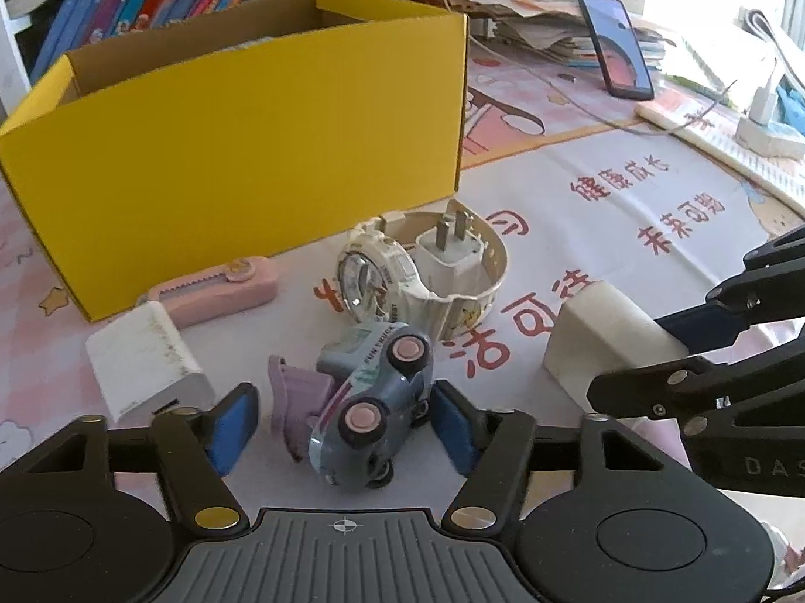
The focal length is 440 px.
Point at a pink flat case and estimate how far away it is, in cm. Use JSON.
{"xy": [222, 288], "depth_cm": 20.5}
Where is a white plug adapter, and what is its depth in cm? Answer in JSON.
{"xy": [448, 256], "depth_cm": 19.3}
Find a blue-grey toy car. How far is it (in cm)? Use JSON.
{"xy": [374, 408], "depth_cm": 12.6}
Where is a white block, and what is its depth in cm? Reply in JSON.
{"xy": [603, 332], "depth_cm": 14.1}
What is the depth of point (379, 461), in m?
0.136
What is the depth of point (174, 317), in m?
0.201
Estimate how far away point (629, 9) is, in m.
0.438
